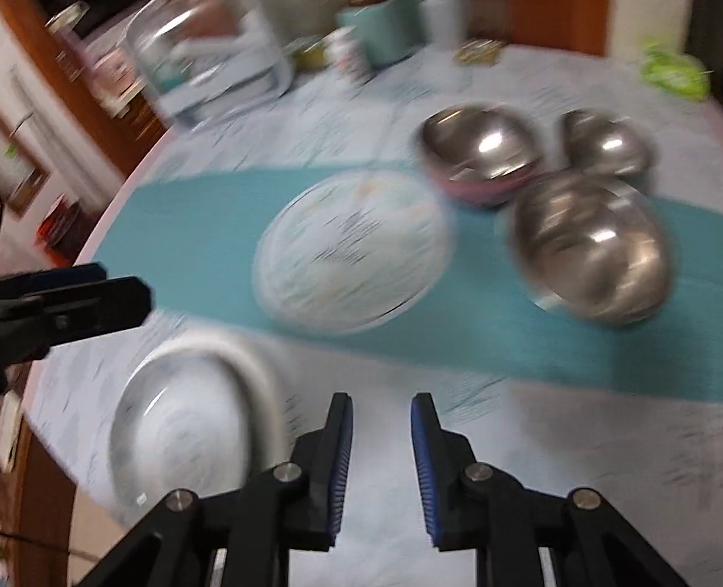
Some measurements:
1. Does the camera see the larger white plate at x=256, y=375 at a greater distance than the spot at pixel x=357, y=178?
no
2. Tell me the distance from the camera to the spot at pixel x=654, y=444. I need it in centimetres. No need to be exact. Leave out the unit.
19
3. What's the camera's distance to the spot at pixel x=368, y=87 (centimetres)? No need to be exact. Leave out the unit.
51
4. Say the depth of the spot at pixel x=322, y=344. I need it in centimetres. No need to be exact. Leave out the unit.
31
